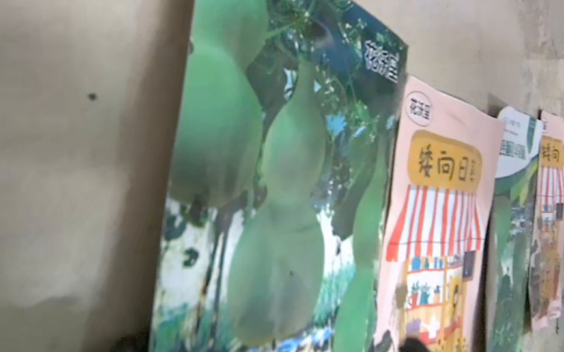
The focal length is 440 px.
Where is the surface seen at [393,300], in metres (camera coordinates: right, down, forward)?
(0.045, 0.046, 0.186)

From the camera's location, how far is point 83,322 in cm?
9.1

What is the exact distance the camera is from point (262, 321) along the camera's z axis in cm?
11.9

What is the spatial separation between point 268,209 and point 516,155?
243 millimetres

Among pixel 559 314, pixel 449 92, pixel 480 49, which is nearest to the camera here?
pixel 449 92

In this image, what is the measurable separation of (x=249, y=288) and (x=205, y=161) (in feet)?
0.112

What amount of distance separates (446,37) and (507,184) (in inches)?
4.84

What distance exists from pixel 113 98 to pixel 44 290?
36 millimetres

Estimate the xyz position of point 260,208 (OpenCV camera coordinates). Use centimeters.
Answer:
(-0.6, 0.7, 11.3)

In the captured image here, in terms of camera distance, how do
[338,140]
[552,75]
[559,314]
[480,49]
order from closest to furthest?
[338,140] < [480,49] < [552,75] < [559,314]

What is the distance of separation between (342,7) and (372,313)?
4.10 inches

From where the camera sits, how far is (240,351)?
115 mm

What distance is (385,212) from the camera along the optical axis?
16.8cm

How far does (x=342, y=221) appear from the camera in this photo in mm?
142

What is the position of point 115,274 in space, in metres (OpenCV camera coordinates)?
(-0.035, 0.019, 0.095)

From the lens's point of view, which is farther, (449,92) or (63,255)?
(449,92)

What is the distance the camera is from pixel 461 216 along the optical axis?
0.229m

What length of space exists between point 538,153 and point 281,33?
308 millimetres

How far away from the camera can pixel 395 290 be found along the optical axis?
7.36 inches

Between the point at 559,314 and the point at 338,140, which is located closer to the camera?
the point at 338,140

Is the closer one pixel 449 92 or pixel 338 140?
pixel 338 140

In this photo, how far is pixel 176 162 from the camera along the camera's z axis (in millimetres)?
93

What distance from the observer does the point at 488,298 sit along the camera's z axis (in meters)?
0.275
